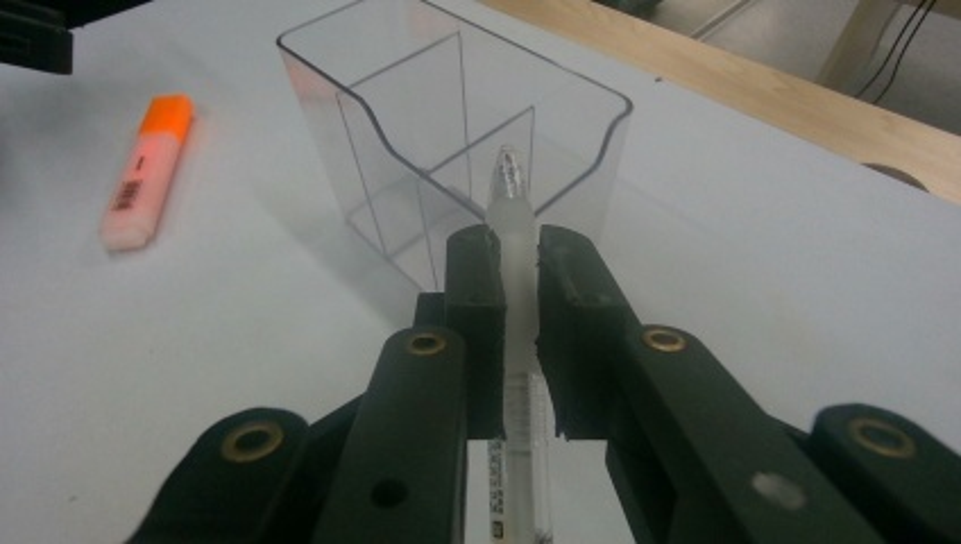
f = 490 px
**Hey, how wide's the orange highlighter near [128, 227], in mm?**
My estimate is 24mm.

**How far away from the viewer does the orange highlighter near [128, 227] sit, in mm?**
The orange highlighter near [128, 227] sits about 254mm away.

